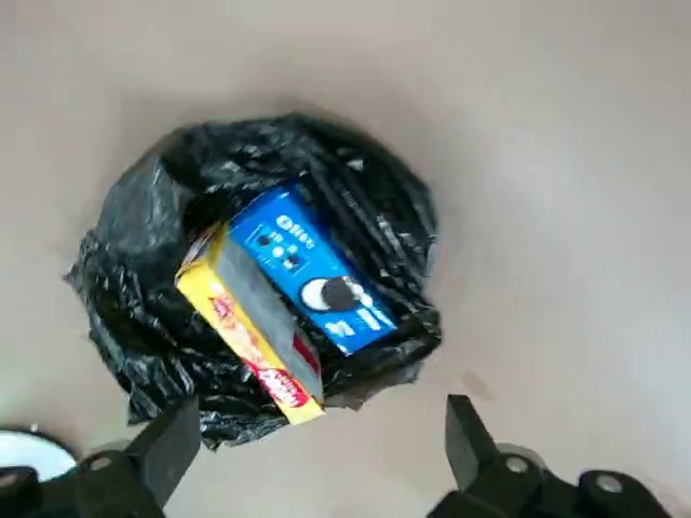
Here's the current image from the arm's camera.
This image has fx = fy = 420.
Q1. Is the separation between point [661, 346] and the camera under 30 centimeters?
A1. No

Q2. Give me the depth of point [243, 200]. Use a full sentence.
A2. Point [243, 200] lies at roughly 35.5 centimeters from the camera.

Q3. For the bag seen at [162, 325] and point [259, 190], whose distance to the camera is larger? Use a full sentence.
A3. Of the bag seen at [162, 325] and point [259, 190], the one farther from the camera is the bag seen at [162, 325].

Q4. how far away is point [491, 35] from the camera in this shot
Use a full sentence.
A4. Along the camera's viewing axis, point [491, 35] is 32.7 centimeters out.

